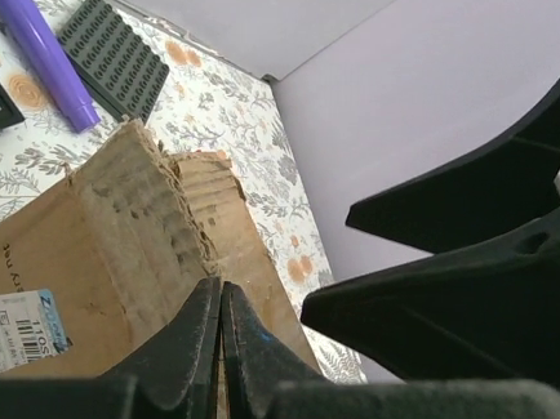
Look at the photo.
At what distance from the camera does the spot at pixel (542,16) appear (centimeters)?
75.8 centimeters

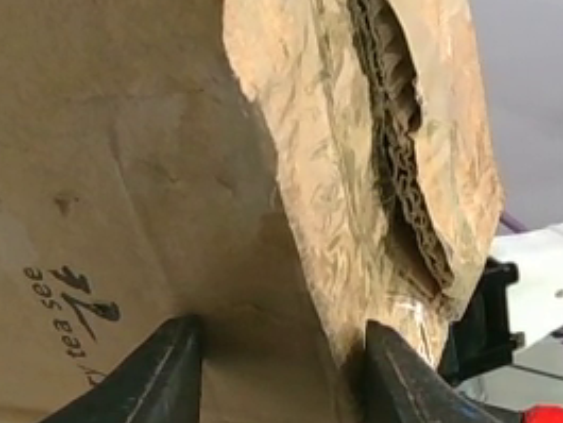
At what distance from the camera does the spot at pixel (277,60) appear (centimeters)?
11.5 centimeters

